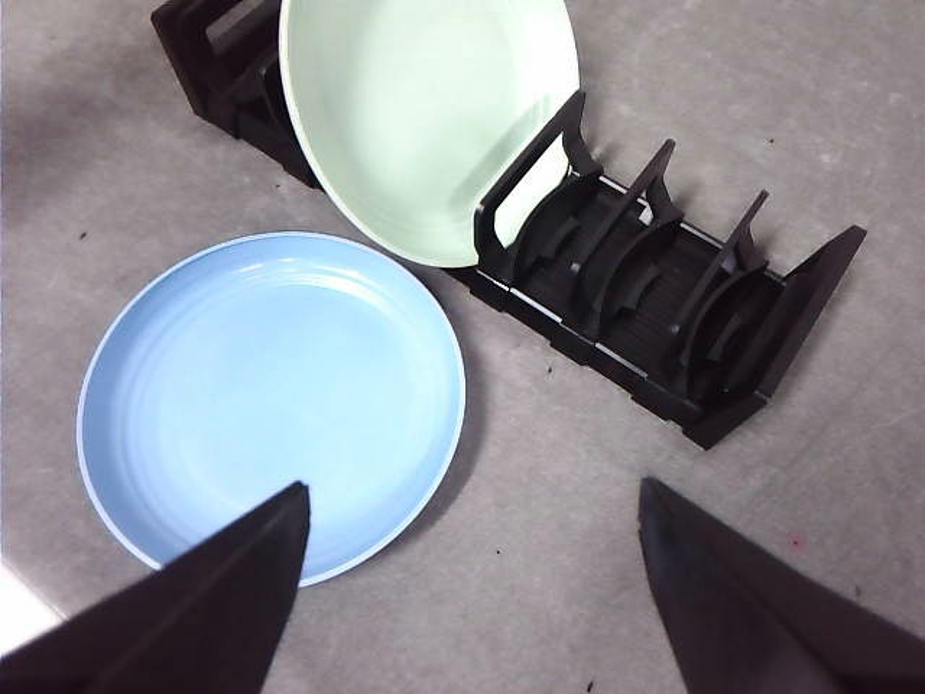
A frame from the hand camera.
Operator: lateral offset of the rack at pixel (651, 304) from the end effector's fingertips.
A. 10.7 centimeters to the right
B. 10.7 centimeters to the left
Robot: A
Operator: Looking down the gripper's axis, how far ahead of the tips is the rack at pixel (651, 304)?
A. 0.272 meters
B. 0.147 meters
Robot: A
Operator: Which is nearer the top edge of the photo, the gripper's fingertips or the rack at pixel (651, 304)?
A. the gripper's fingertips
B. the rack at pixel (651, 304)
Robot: B
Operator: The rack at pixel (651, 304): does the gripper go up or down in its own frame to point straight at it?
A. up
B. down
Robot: B
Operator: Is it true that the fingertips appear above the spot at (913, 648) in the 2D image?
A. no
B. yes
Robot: B
